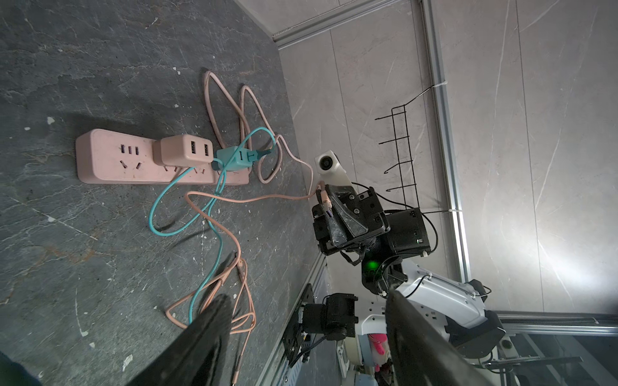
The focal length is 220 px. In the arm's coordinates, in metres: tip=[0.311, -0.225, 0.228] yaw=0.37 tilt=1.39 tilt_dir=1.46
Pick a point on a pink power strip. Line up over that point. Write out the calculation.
Pink power strip: pixel (114, 157)
Spot straight below the gripper: (41, 321)
Gap right in the image ≈ -0.026 m, after correcting for the viewing angle (in raw pixels, the point is right of the landing spot)
Gap up in the image ≈ 0.121 m
Image right, in the arm's axes = (cos(yaw), sin(yaw)) = (cos(0.37), sin(0.37)) = (0.932, 0.362)
Image up, in the arm's axes = (-sin(yaw), cos(yaw)) = (-0.362, 0.932)
Move = gap right · image right + gap up · image up = -0.026 · (0.932, 0.362) + 0.121 · (-0.362, 0.932) = (-0.068, 0.103) m
Target = tip + move = (0.311, -0.225) + (-0.068, 0.103) = (0.243, -0.122) m
Distance to move = √((-0.068)² + 0.103²) = 0.123 m
Lined up before the move (within 0.02 m)? 0.123 ≥ 0.02, so no
